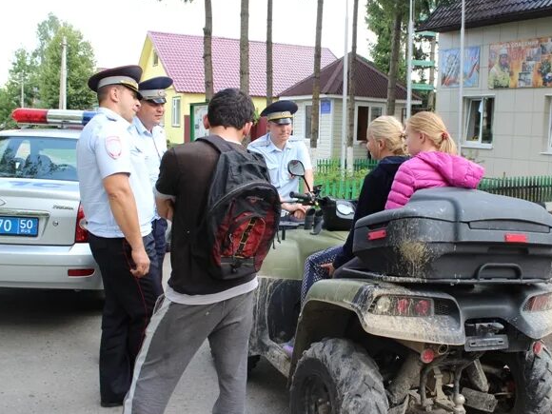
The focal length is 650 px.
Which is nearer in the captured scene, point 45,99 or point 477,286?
point 477,286

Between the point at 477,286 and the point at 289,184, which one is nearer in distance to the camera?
the point at 477,286

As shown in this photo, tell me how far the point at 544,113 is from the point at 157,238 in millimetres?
15228

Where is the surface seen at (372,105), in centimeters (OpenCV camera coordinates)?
(444, -468, 2961)

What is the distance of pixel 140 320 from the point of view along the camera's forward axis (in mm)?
4175

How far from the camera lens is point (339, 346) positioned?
3145 millimetres

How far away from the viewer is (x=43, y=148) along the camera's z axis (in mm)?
6431

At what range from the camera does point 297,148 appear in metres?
5.61

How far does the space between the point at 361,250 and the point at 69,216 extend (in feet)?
10.1

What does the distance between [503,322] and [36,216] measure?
3792 millimetres

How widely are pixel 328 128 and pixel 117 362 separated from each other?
26.2m

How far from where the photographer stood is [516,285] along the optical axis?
3034mm

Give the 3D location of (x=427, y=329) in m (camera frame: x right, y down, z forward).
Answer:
(0.65, 0.52, 2.74)

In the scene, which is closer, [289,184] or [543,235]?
[543,235]

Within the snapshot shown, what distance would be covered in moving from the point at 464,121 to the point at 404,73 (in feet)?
58.8

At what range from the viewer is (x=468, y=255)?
9.01 ft

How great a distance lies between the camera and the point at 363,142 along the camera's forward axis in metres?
28.7

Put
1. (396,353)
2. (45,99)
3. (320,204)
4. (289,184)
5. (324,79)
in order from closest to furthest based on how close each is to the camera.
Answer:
1. (396,353)
2. (320,204)
3. (289,184)
4. (324,79)
5. (45,99)

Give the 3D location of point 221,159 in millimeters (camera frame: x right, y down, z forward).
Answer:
(-239, -209, 2871)

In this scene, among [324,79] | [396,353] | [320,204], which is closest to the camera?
[396,353]

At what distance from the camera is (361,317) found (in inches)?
110

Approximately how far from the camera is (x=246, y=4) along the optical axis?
57.7 ft

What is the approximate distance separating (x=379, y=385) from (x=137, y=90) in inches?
93.1
